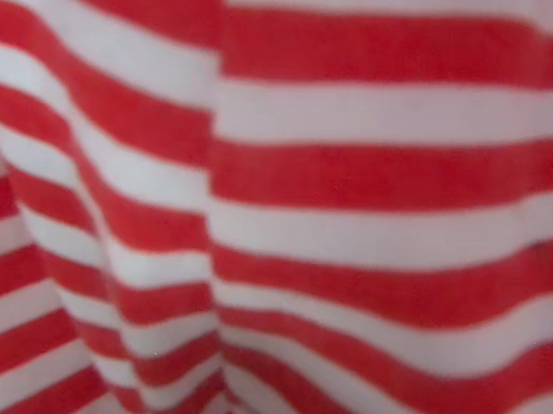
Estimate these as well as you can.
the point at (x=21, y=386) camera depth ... 90 mm
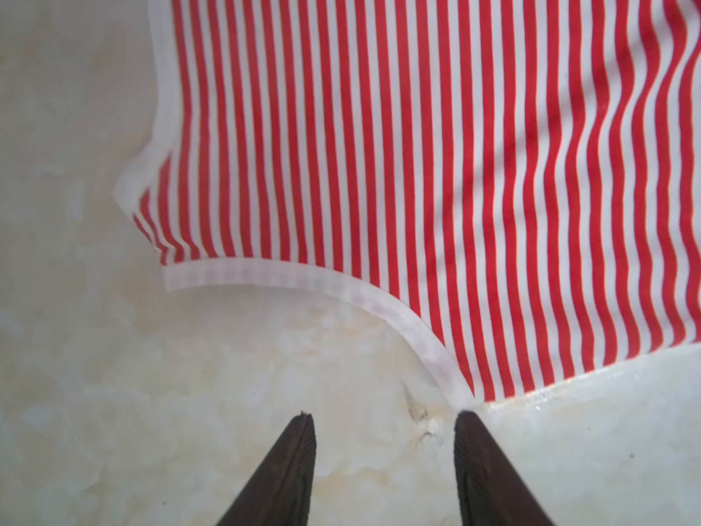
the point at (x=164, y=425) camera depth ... 212 mm
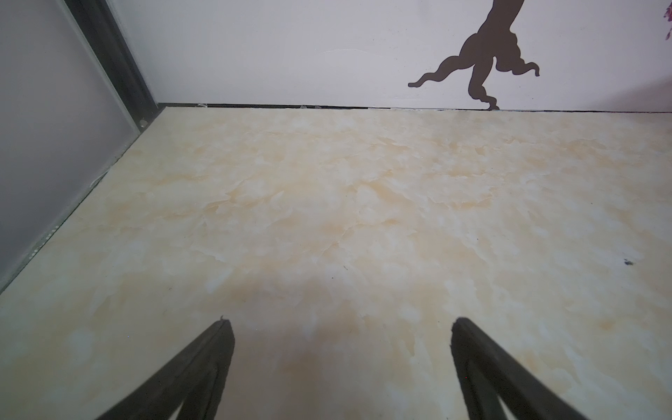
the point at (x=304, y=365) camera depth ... 158 mm
